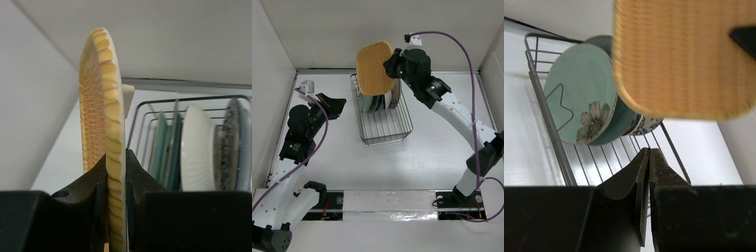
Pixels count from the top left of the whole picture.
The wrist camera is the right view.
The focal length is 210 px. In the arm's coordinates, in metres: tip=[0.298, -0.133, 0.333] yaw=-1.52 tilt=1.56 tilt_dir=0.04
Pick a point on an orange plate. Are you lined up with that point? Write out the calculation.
Orange plate: at (690, 55)
Spot straight below the gripper: (542, 229)
Offset right in the image ≈ 0.048 m
Offset up in the image ≈ 0.150 m
Image right, in the arm's axes = (cos(yaw), sin(yaw)) = (cos(-1.52), sin(-1.52)) = (0.051, -0.999)
Image up, in the arm's axes = (-sin(yaw), cos(yaw)) = (0.999, 0.051)
Move = offset right × image right + offset up × image up = 0.048 × (0.051, -0.999) + 0.150 × (0.999, 0.051) = (0.152, -0.040) m
Target = tip + move = (0.298, -0.133) + (0.152, -0.040) = (0.450, -0.173) m
Distance to move = √(0.152² + (-0.040)²) = 0.157 m
Lined up (within 0.02 m)? 0.157 ≥ 0.02, so no
